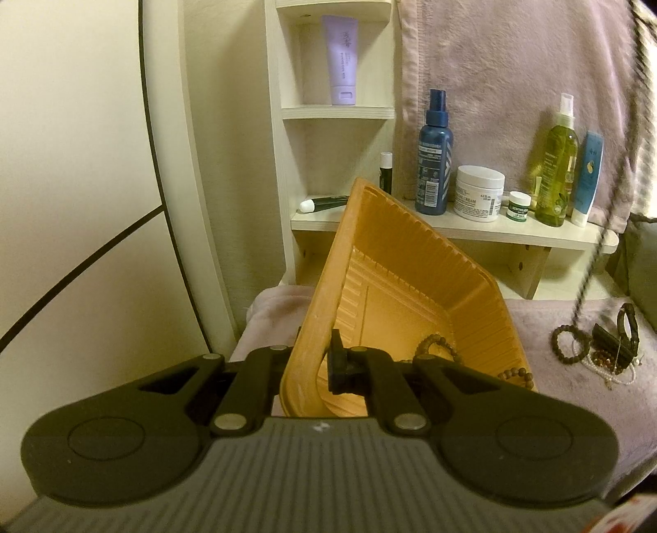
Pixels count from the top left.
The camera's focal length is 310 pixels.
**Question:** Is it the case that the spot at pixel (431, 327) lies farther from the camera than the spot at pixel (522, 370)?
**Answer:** Yes.

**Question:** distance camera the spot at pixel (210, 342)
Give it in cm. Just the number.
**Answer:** 60.1

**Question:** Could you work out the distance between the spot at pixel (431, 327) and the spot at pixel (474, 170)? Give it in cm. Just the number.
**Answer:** 20.0

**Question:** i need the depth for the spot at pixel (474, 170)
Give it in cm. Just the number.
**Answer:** 34.0

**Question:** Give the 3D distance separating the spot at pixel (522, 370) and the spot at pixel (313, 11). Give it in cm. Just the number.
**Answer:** 40.1

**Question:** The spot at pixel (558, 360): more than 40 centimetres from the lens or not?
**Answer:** No.

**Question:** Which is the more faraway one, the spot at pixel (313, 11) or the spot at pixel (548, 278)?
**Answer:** spot at pixel (548, 278)

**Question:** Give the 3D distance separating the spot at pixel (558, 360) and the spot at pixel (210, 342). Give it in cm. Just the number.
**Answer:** 60.8

